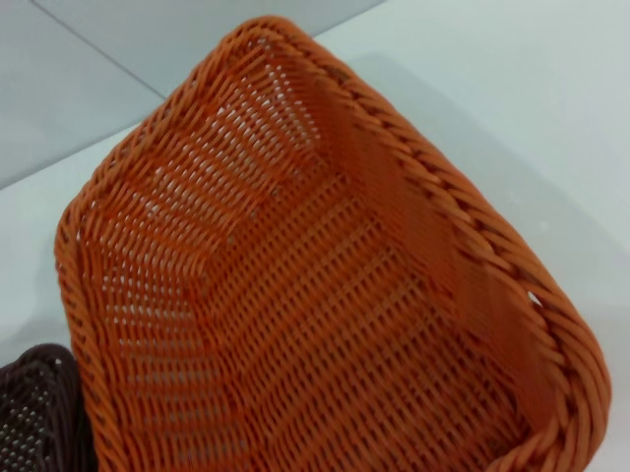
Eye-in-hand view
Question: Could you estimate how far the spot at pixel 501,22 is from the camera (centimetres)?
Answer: In camera coordinates, the spot at pixel 501,22 has a depth of 35 cm.

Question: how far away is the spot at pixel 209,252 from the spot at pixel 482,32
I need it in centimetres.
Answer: A string stretched from the spot at pixel 482,32 to the spot at pixel 209,252 would measure 22 cm.

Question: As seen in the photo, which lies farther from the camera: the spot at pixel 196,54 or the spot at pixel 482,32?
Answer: Of the spot at pixel 196,54 and the spot at pixel 482,32, the one with the larger depth is the spot at pixel 196,54.

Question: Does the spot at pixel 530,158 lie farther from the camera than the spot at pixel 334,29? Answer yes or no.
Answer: no

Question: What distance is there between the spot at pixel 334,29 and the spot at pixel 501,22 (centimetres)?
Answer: From the spot at pixel 334,29 to the spot at pixel 501,22 it is 13 cm.

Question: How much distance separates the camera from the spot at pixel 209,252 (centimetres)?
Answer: The spot at pixel 209,252 lies at roughly 41 cm from the camera.

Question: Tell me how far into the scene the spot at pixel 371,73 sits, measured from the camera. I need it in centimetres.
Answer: The camera is separated from the spot at pixel 371,73 by 40 cm.

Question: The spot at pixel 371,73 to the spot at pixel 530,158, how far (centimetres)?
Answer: Taking depth into account, the spot at pixel 371,73 and the spot at pixel 530,158 are 14 cm apart.

